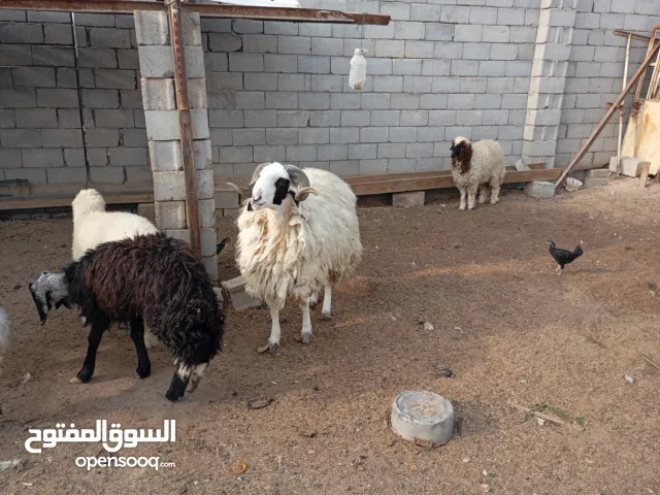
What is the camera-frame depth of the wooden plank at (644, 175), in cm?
678.4
